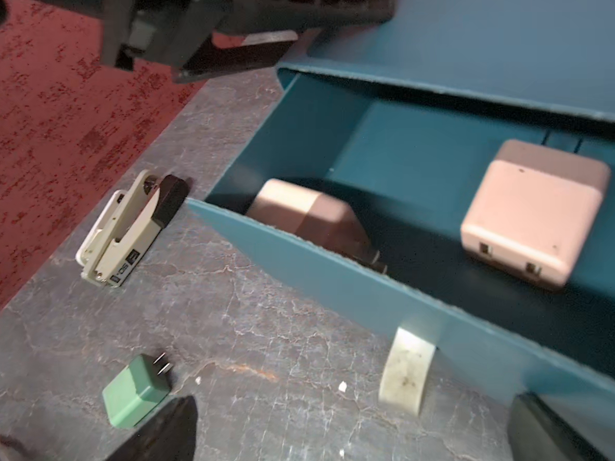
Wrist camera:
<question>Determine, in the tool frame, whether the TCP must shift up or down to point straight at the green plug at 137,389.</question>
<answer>down</answer>
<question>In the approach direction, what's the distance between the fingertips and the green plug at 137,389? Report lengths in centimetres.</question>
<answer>15.3 cm</answer>
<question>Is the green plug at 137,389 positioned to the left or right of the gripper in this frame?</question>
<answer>left</answer>
